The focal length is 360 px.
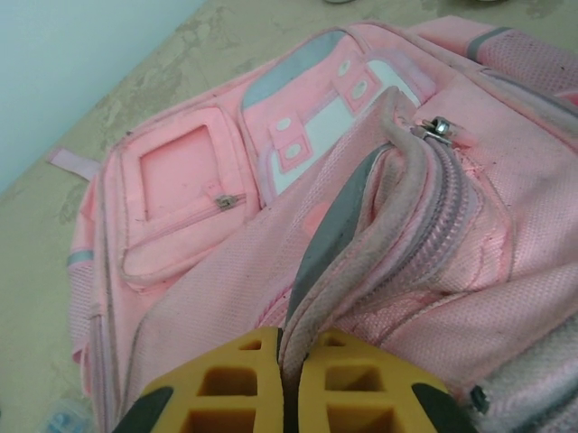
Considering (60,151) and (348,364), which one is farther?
(60,151)

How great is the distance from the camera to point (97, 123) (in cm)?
48.7

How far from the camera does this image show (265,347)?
78 mm

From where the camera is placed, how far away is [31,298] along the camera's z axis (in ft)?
1.172

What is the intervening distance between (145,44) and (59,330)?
43.9 cm

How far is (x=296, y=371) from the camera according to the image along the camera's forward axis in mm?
68

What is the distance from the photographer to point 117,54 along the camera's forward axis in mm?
534

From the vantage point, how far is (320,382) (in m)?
0.064

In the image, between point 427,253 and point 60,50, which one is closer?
point 427,253

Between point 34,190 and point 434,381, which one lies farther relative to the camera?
point 34,190

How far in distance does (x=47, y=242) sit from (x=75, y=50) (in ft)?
0.940

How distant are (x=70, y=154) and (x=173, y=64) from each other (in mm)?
188

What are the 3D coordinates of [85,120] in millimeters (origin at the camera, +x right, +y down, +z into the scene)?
(-288, -138, 503)

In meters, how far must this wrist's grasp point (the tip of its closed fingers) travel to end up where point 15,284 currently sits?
0.407

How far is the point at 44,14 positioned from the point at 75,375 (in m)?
0.443

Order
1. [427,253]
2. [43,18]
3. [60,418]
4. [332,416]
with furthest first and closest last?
1. [43,18]
2. [60,418]
3. [427,253]
4. [332,416]

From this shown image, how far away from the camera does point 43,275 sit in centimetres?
36.8

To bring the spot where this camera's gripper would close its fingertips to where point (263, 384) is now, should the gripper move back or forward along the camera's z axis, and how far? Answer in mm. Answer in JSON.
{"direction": "back", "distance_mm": 29}

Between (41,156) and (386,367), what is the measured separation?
567 millimetres

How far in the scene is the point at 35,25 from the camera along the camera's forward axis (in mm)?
448

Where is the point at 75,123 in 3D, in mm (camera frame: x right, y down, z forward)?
(-306, -136, 510)

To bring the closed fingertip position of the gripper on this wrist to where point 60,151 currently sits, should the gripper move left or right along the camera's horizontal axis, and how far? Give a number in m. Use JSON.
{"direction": "left", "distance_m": 0.310}

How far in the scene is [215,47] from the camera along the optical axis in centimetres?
49.0

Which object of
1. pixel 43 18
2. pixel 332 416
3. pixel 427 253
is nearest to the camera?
pixel 332 416

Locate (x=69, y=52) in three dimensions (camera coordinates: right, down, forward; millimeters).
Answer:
(-305, -231, 494)

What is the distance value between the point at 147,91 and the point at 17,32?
0.162m

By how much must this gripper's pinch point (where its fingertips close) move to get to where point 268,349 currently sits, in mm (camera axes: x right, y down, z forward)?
(-6, -5, -16)
